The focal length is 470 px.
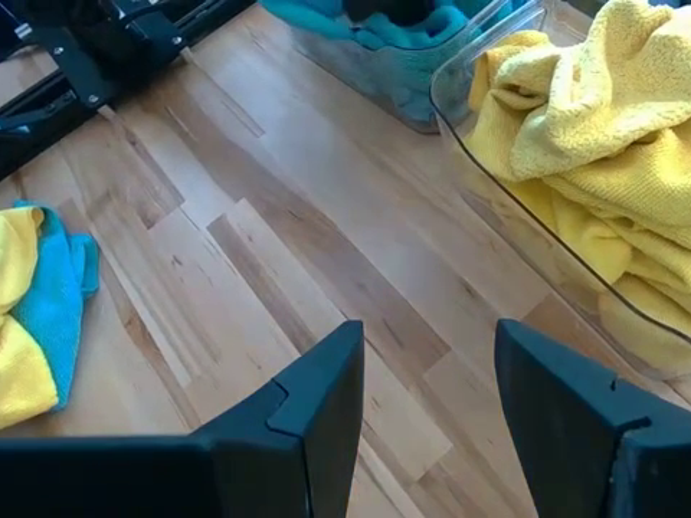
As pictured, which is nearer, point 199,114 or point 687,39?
point 687,39

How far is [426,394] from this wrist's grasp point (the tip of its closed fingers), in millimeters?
239

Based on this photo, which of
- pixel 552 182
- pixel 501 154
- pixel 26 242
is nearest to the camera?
pixel 552 182

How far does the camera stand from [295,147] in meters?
0.455

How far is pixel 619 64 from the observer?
9.80 inches

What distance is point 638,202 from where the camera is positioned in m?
0.230

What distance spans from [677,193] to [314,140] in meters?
0.316

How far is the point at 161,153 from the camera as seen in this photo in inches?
19.54

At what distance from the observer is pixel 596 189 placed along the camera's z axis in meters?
0.241

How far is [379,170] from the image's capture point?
42.0 cm

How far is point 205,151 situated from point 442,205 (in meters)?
0.247

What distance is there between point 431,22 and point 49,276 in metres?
0.383

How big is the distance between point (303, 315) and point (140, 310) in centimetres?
14.9

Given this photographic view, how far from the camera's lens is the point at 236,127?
485 mm

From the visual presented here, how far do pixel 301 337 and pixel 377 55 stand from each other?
0.747 ft

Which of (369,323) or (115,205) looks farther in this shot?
(115,205)

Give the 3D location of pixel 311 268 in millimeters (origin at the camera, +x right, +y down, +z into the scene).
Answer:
(-27, 8, 396)

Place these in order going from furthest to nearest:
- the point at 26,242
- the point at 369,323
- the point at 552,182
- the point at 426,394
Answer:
the point at 26,242 → the point at 369,323 → the point at 426,394 → the point at 552,182

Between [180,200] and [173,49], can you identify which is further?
[173,49]

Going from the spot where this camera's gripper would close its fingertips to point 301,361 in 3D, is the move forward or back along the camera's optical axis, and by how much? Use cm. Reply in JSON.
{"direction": "back", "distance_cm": 2.5}

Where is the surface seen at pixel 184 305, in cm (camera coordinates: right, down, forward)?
(-13.5, 4.0, 41.2)

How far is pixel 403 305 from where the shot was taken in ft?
1.187

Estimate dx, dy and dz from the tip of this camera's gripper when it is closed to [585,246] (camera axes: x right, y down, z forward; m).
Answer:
(0.126, -0.027, 0.167)

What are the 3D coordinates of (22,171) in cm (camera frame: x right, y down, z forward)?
(-34.5, -9.3, 53.5)

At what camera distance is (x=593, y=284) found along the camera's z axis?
280mm

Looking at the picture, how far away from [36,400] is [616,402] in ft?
1.392

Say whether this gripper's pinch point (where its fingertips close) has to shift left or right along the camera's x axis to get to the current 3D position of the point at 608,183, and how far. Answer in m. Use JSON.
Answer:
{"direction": "right", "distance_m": 0.118}
